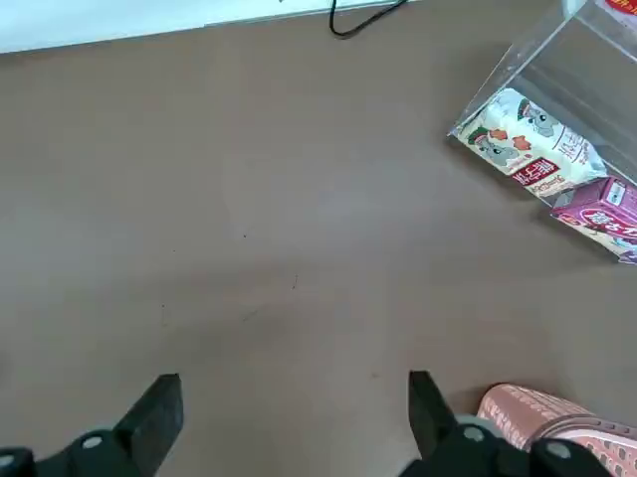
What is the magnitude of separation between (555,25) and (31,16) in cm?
67.9

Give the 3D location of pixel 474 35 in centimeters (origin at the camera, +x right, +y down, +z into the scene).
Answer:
(22.1, -29.4, 54.6)

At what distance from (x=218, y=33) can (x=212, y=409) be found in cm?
54.8

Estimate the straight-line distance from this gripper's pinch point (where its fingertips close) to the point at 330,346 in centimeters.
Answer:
41.9

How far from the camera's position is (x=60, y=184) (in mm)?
554

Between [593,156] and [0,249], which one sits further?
[0,249]

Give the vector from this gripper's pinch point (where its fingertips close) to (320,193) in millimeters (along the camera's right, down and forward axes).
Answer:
(10, -122, 398)

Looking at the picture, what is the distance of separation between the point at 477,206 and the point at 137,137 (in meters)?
0.499

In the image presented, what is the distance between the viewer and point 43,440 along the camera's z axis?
564 millimetres

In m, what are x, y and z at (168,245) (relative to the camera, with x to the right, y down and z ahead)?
(-0.219, 0.008, 0.557)

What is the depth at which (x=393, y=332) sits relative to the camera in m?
0.561

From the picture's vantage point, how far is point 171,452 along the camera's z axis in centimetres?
56.5

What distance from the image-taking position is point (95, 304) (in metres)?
0.559

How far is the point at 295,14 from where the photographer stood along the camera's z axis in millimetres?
546

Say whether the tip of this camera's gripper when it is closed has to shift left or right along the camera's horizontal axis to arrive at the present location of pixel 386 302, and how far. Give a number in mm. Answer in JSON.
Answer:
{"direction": "right", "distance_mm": 106}

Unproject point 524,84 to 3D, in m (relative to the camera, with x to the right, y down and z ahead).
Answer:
(0.240, -0.183, 0.449)

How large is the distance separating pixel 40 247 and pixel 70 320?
11.4 cm

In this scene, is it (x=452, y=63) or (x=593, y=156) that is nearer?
(x=593, y=156)

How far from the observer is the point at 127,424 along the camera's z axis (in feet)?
0.352

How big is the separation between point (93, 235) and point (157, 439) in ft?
1.719

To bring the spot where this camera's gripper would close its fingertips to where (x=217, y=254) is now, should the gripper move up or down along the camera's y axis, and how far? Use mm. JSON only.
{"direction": "up", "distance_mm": 33}

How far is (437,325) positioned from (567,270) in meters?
0.207

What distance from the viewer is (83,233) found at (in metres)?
0.556

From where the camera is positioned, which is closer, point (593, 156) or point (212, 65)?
point (593, 156)

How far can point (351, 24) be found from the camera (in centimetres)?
54.5
